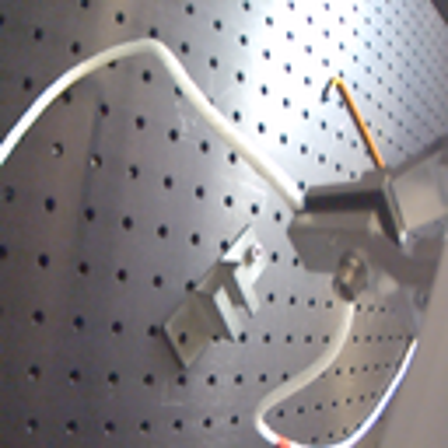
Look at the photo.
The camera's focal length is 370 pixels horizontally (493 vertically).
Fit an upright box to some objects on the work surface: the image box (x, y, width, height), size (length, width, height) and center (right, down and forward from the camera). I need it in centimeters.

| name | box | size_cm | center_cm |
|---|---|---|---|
| metal bracket | [164, 228, 102, 140] | [8.9, 3.3, 2.8] | [0.3, 3.9, 25.3] |

